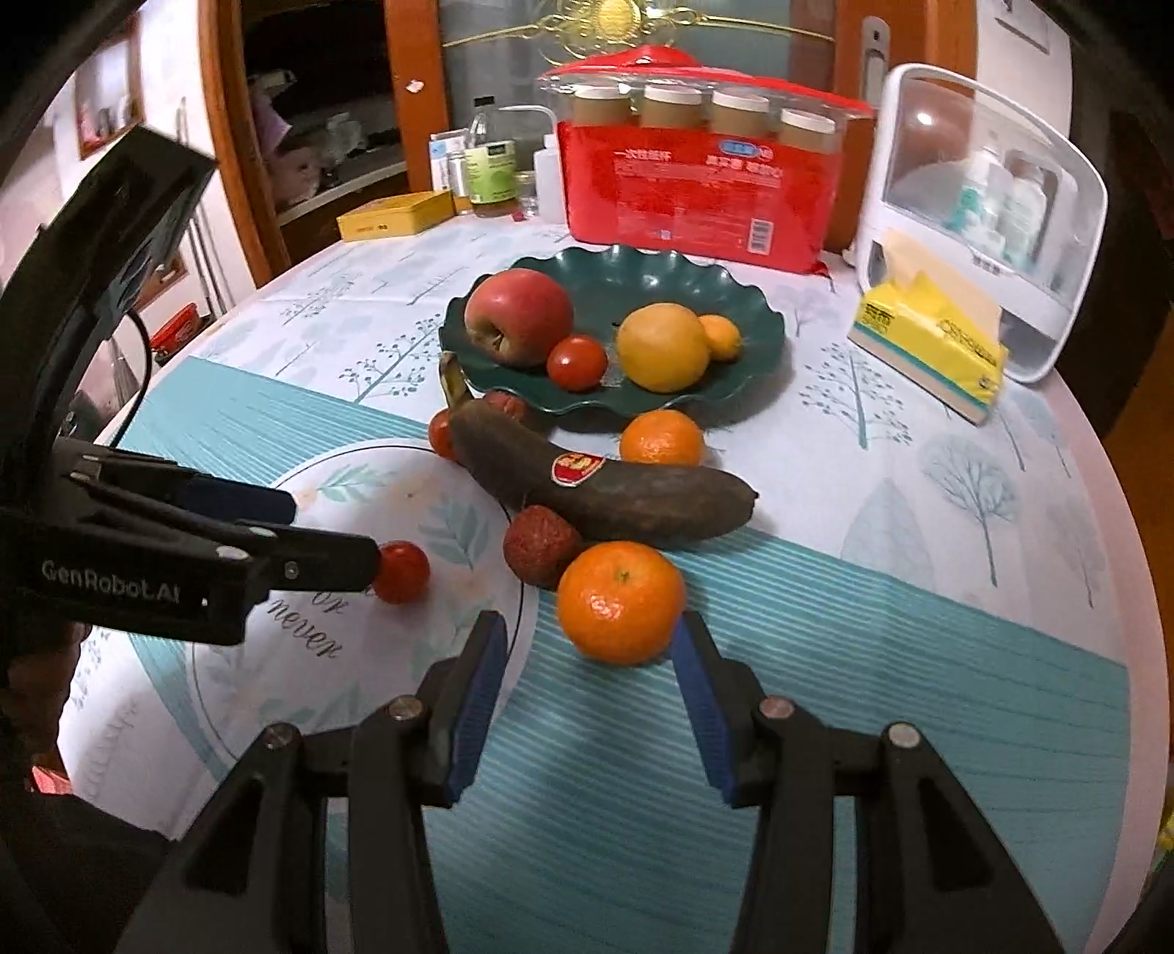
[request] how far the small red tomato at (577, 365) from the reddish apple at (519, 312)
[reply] About 45 mm
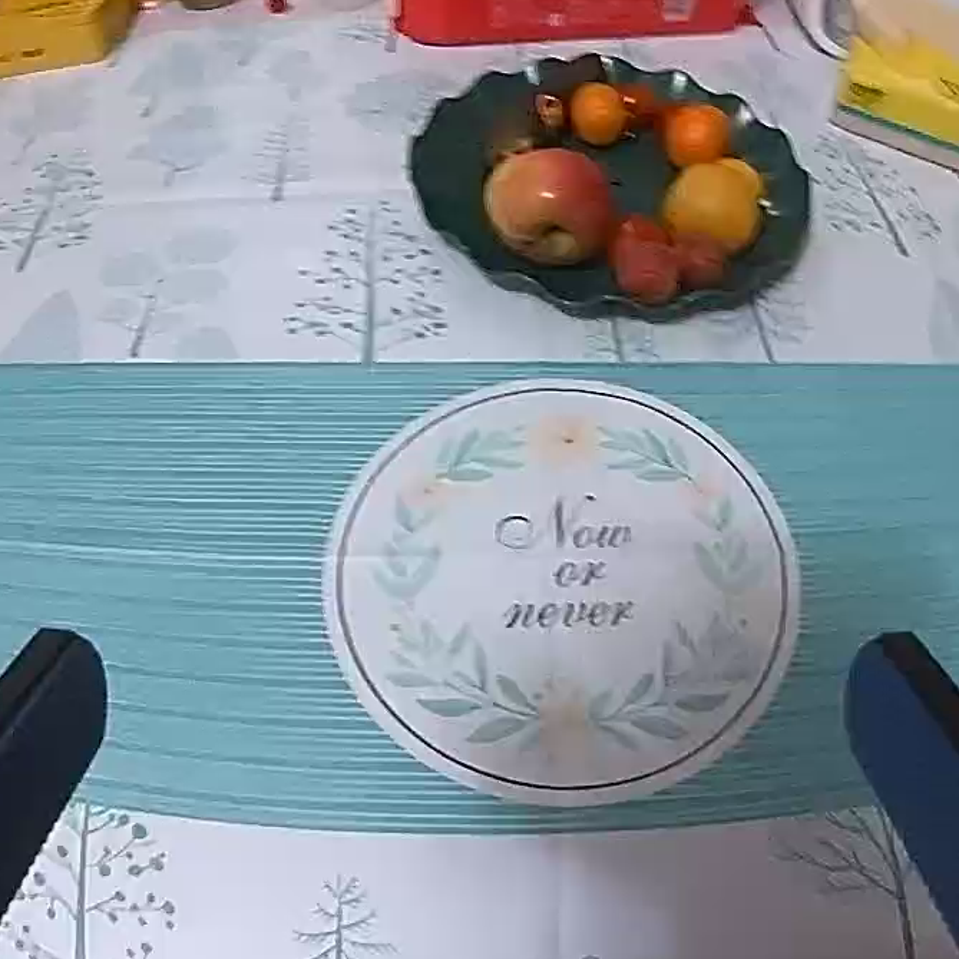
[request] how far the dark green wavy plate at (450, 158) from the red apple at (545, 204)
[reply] About 112 mm
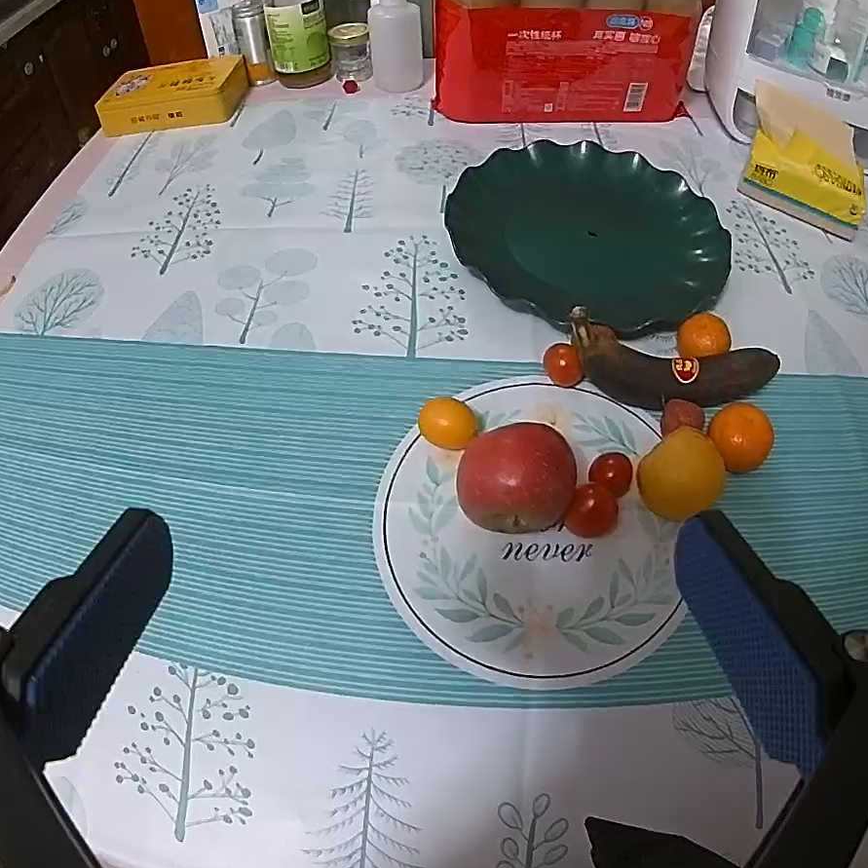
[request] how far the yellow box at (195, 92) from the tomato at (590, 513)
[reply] About 611 mm
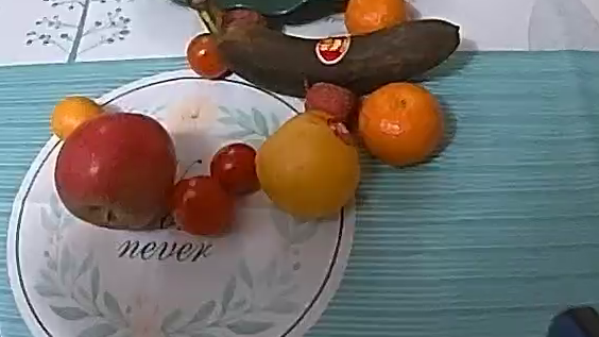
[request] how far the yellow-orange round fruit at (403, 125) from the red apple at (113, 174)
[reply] About 151 mm
